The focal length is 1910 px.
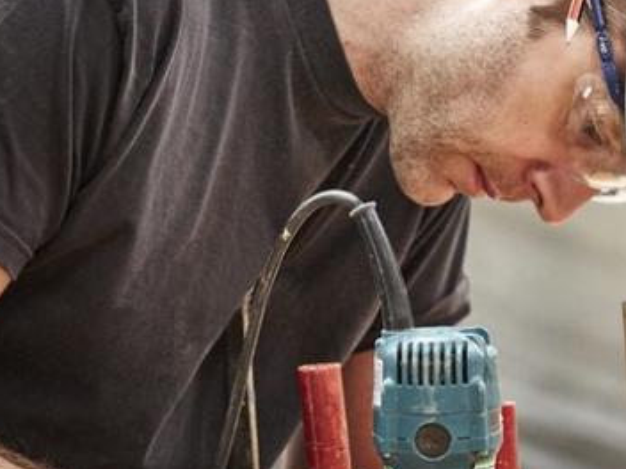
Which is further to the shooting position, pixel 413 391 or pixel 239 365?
pixel 239 365

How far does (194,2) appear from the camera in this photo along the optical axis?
159 cm

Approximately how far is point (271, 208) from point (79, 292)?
0.68ft

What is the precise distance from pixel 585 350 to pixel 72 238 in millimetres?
3353

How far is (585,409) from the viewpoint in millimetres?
4813

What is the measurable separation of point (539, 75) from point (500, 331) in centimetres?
315

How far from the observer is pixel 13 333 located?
162cm

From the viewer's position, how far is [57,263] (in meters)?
1.59

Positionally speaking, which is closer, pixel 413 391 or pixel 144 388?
pixel 413 391

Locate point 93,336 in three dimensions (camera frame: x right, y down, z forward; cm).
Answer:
(-18, 9, 163)

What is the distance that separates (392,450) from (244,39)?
1.37 feet

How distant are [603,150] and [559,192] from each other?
2.7 inches

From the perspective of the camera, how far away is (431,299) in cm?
209

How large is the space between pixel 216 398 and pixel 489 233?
2884 mm

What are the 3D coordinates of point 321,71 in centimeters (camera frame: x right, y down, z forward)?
(1, -14, 168)

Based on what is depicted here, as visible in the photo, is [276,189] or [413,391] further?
[276,189]

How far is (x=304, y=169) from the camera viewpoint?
5.68 feet

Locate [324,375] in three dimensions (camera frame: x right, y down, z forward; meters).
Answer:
(0.01, 0.11, 1.54)

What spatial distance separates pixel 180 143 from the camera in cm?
161

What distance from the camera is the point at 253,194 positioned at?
1.70 m

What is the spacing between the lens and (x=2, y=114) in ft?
4.66
